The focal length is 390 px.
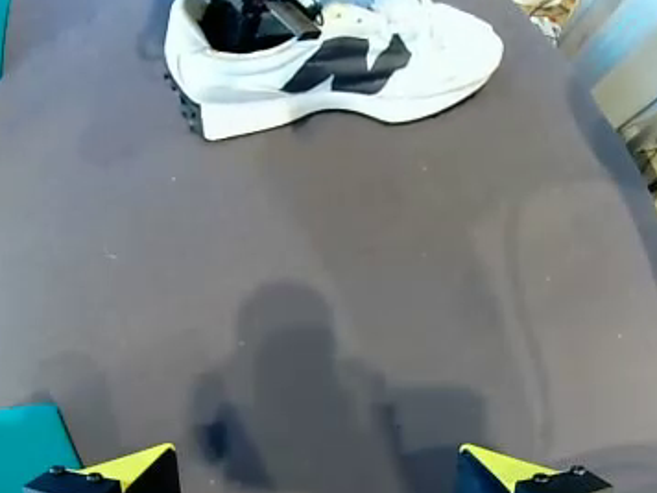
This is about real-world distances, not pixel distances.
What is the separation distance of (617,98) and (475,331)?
0.670 metres

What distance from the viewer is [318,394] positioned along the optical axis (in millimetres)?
262

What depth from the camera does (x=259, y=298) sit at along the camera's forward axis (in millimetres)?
278

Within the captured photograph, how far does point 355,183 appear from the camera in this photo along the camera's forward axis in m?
0.310

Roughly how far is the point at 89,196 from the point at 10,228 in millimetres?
96

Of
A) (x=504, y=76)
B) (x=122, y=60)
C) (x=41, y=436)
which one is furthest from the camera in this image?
(x=504, y=76)

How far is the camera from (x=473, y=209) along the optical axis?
0.313 metres

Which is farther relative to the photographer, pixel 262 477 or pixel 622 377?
pixel 622 377

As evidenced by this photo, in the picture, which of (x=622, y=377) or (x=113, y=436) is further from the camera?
(x=622, y=377)

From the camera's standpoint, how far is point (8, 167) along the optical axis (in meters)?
0.295

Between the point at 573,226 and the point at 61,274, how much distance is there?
0.458 metres

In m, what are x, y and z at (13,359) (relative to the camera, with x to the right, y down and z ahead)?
(-0.273, 0.086, 0.246)

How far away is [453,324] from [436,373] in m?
0.040

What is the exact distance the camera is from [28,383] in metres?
0.242

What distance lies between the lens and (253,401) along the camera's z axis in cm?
25.7

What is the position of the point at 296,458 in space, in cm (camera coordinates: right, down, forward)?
(-2.3, 15.0, 24.8)

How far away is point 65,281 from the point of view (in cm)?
26.9

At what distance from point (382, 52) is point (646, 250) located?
341mm

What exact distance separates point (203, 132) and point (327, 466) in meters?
0.279

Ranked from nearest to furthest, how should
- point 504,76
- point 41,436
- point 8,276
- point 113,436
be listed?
point 41,436 < point 113,436 < point 8,276 < point 504,76

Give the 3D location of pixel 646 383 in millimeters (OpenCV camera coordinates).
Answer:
(331, 124, 284)

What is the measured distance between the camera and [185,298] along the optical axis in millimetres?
274

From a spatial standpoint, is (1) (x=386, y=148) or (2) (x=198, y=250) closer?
(2) (x=198, y=250)
